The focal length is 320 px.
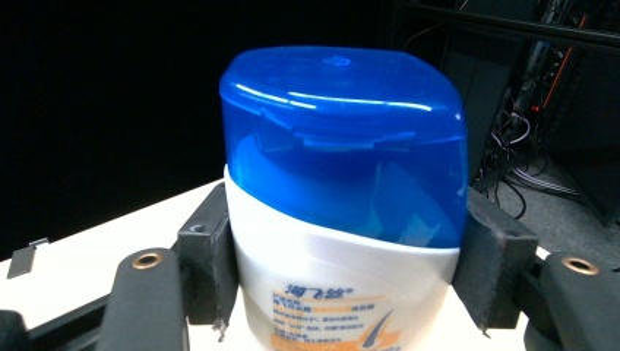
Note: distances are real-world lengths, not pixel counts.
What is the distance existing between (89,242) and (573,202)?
5.806 ft

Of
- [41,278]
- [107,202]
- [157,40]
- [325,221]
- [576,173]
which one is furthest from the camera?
[576,173]

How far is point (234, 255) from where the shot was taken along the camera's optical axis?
8.2 centimetres

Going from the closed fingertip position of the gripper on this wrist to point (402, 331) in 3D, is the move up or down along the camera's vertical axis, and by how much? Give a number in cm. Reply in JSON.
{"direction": "down", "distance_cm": 3.2}

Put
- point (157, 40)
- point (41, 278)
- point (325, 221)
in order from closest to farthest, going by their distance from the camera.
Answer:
point (325, 221), point (41, 278), point (157, 40)

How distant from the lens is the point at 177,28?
0.693 m

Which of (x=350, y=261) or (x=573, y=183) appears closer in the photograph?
(x=350, y=261)

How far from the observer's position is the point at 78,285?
345 mm

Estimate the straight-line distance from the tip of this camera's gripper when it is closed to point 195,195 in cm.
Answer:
39.3

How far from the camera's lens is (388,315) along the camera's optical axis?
0.074 meters

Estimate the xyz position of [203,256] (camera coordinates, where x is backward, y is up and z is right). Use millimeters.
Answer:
(-70, -18, -23)

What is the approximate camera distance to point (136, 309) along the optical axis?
52 millimetres

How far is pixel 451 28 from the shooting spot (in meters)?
1.112

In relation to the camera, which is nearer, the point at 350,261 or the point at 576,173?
the point at 350,261

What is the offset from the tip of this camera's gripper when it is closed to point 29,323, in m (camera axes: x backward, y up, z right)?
(-0.199, -0.140, -0.284)

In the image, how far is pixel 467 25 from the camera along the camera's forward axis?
955 mm

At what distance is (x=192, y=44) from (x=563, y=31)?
90.4 cm

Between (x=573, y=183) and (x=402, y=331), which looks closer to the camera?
(x=402, y=331)

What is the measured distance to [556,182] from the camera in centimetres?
151.1

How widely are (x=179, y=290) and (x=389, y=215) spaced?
43 mm

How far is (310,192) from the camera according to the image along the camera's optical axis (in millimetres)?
64

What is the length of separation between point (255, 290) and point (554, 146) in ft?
6.095

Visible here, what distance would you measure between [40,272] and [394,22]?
115.6cm

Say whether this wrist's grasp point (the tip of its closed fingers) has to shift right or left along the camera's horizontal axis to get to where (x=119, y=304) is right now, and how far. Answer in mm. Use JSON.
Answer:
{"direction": "left", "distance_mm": 41}

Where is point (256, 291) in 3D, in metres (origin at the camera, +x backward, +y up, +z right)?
(-0.077, -0.028, -0.013)

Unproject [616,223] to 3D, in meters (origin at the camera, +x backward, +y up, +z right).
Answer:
(-1.295, -0.196, 1.257)
